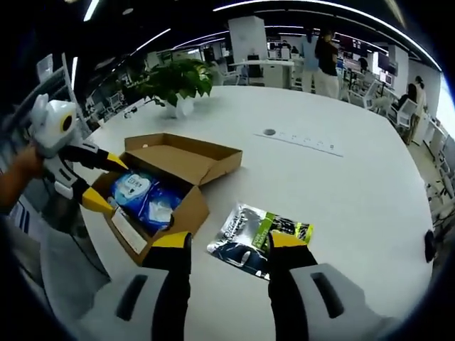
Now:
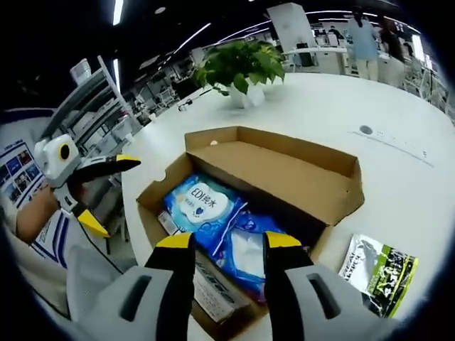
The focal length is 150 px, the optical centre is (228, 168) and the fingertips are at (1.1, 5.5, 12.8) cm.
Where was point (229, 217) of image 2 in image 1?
[148, 191]
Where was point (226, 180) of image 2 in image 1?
[149, 169]
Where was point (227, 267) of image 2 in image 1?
[145, 219]
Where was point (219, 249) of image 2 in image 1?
[142, 211]
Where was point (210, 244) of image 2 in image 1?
[137, 209]
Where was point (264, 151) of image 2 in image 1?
[179, 151]
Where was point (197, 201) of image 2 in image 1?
[131, 185]
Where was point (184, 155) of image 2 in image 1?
[123, 154]
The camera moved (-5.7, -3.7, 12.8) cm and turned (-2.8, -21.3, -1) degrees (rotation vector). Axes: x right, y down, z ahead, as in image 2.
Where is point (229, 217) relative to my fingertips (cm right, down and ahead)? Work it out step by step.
In image 1: (148, 191)
Lens distortion: large, but it has little effect on this depth
Without the rotation = (148, 191) rotated by (2.8, 21.3, 1) degrees = (210, 181)
Disparity in y = 181 − 217 = -36 px
Pixels from centre = 181 − 168 = 13 px
Depth = (focal length × move down − pixels from centre × move ahead) ÷ disparity = (150 × (-3.7) − 13 × 12.8) ÷ (-36) = (-555 − 166.4) ÷ (-36) = -721.4 ÷ (-36) = 20.0 cm
Right of the camera ≈ 0.1 cm
Down from the camera ≈ 6.9 cm
Offset = (right, down, depth) − fingertips = (0.1, 6.9, 20.0) − (1.1, 5.5, 12.8) = (-1.0, 1.4, 7.2) cm
Would the fingertips close on that exact spot? no
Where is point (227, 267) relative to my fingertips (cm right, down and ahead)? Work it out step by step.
In image 1: (145, 219)
Lens distortion: too large to triangulate
Estimated depth ≈ 14.7 cm
Right of the camera ≈ 0.0 cm
Down from the camera ≈ 11.6 cm
Offset = (right, down, depth) − fingertips = (0.0, 11.6, 14.7) − (1.1, 5.5, 12.8) = (-1.1, 6.1, 1.9) cm
Would the fingertips close on that exact spot? no
